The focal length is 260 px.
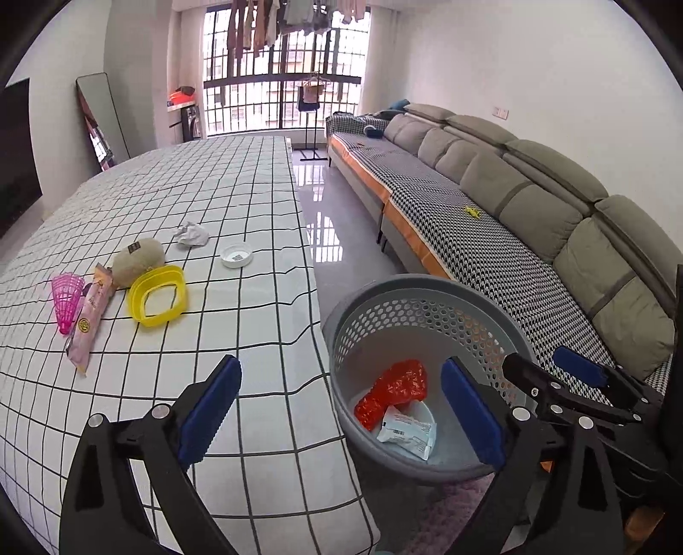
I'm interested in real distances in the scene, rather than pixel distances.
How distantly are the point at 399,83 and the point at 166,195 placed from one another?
3627 mm

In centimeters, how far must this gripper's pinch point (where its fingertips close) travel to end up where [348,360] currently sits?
24.1

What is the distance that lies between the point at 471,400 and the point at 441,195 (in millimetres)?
1410

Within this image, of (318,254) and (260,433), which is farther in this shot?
(318,254)

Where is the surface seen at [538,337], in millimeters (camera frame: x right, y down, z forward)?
(587, 152, 615)

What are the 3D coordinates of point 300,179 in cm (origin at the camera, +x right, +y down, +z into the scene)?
(-42.6, -110.0, 250.9)

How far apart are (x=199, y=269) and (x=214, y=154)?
57.2cm

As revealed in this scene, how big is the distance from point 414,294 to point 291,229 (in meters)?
0.194

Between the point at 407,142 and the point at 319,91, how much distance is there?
1.406m

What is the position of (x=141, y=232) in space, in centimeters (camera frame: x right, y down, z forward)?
(-32.9, -8.8, 33.2)

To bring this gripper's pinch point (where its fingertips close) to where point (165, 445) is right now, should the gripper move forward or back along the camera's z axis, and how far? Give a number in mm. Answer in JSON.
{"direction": "back", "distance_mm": 81}

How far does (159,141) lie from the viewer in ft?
5.425

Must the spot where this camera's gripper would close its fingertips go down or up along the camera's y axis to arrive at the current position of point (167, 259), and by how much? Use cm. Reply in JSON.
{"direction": "up", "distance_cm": 7.0}

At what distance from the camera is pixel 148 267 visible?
0.785 ft

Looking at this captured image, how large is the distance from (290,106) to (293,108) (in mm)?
66

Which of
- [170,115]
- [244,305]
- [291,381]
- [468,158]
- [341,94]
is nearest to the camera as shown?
[291,381]

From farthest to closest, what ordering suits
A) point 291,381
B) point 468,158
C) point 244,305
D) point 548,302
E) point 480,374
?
1. point 468,158
2. point 548,302
3. point 480,374
4. point 244,305
5. point 291,381

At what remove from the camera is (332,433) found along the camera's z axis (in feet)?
0.514

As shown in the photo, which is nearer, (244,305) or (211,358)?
(211,358)

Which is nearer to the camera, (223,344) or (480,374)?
(223,344)

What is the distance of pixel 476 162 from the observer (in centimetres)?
132.8

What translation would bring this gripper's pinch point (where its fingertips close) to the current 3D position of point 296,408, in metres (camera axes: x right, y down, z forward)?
(-0.034, 0.057, 0.048)

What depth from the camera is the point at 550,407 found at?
0.085 metres

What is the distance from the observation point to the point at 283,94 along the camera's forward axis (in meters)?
2.980

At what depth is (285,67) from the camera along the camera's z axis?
8.792 feet

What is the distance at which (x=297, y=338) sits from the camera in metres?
0.221

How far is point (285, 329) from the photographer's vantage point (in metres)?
0.231
